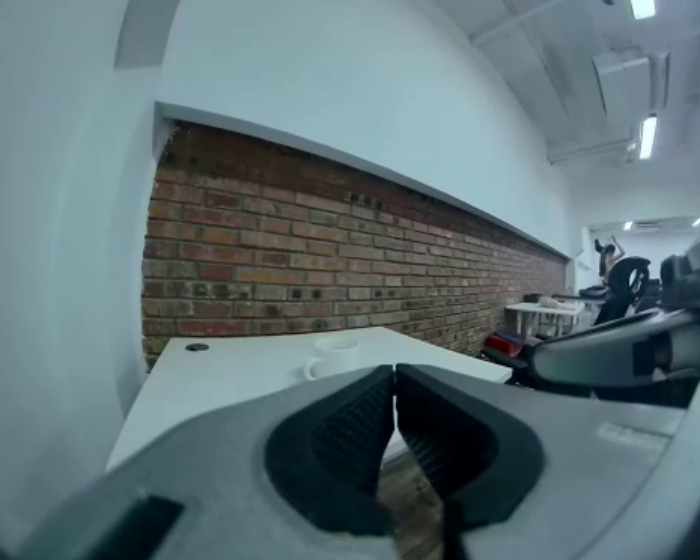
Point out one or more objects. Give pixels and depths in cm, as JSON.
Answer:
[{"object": "cup", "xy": [334, 359], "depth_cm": 45.6}]

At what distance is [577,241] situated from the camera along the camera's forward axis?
9.889 feet

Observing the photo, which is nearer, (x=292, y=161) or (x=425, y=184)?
(x=292, y=161)

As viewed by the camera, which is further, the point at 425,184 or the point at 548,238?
the point at 548,238

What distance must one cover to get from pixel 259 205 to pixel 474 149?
1.28 meters

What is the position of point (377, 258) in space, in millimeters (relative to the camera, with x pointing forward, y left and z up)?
(1001, -120, 97)

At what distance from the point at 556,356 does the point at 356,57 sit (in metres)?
1.16

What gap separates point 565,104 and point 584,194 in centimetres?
242.0

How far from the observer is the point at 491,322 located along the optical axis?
5.102 ft

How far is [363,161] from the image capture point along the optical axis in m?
0.80

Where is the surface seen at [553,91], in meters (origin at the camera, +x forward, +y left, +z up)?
(1.326, -2.066, 1.979)

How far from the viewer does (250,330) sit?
76.1 centimetres

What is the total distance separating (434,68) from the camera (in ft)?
3.11

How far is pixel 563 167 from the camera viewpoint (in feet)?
7.82

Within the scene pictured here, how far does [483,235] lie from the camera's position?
1450 millimetres

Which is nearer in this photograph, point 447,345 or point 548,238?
point 447,345

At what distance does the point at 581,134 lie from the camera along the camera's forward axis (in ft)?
5.71

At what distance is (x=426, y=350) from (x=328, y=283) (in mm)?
439
